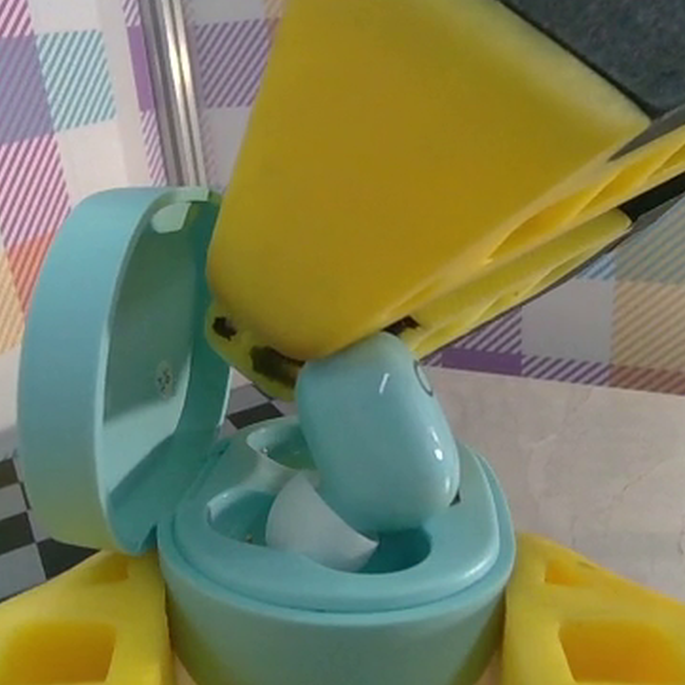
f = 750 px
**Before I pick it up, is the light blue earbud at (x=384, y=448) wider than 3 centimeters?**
No.

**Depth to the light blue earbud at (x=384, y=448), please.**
7.7 centimeters.

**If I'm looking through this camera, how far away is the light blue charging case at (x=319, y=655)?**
7.4 centimeters.

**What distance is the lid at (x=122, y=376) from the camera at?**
9.1 centimeters.

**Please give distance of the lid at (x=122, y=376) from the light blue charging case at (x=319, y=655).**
4.0 centimeters.

